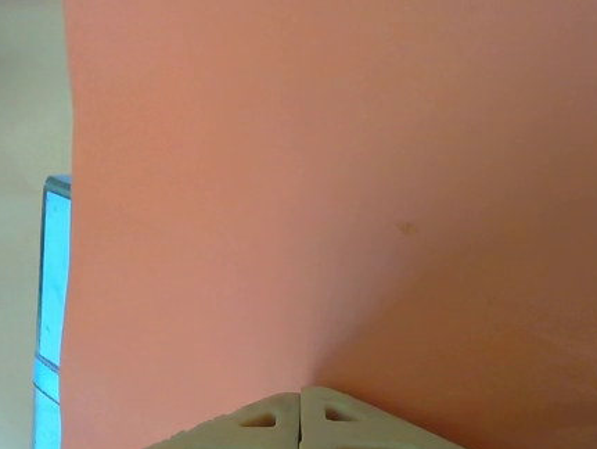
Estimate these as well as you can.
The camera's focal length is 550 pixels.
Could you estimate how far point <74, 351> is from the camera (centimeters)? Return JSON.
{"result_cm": 14.1}
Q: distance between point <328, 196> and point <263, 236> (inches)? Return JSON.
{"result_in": 0.6}
